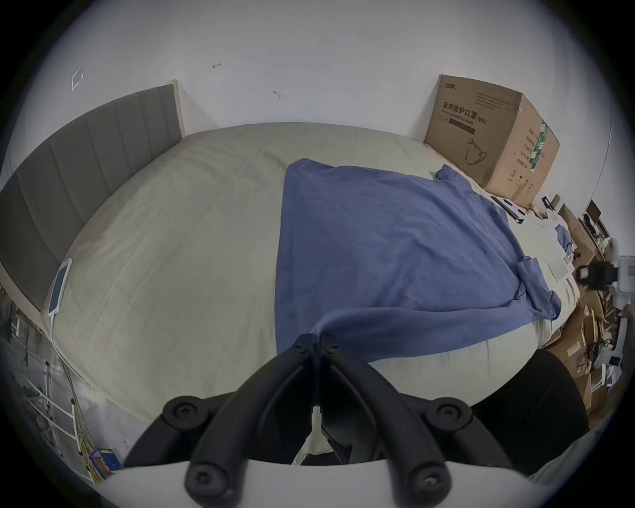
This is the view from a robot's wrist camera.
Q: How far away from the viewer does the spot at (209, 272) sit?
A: 0.219 meters.
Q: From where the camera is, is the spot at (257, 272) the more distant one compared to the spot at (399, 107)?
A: Nope.
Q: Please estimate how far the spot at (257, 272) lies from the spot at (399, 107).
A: 1.194 meters.
